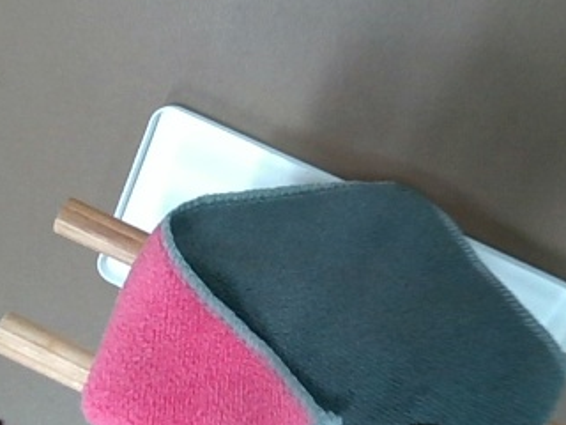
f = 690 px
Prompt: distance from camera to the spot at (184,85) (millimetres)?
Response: Around 340 mm

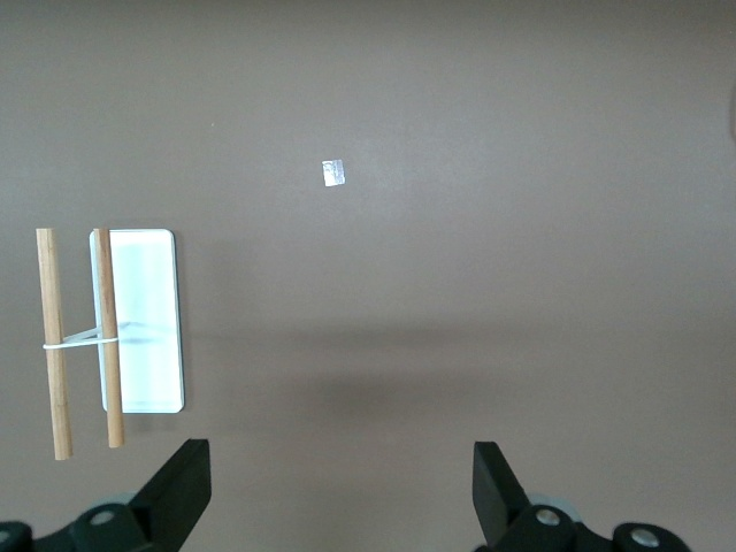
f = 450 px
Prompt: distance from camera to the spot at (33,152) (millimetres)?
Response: Around 561 mm

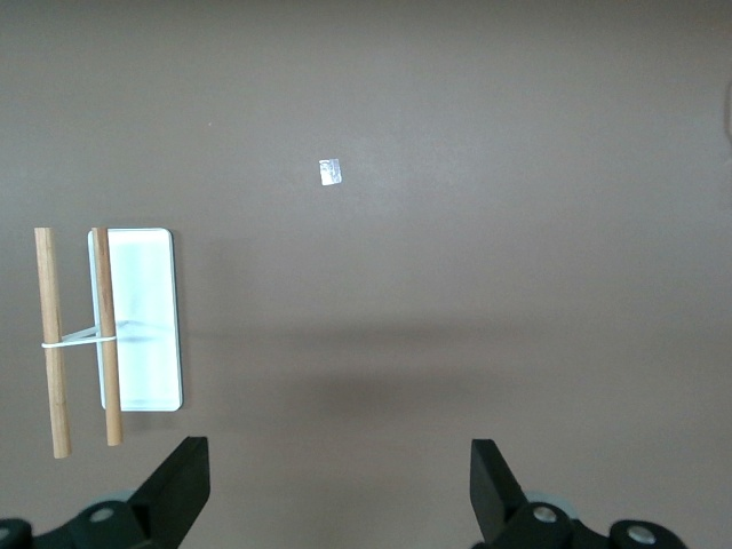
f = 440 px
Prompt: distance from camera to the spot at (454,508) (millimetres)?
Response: Around 593 mm

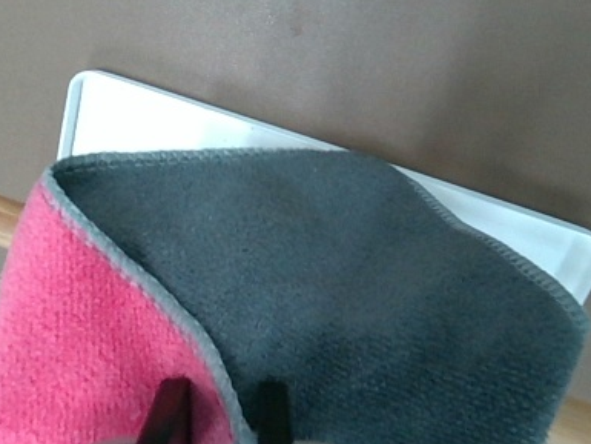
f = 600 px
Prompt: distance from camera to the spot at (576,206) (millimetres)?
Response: Around 254 mm

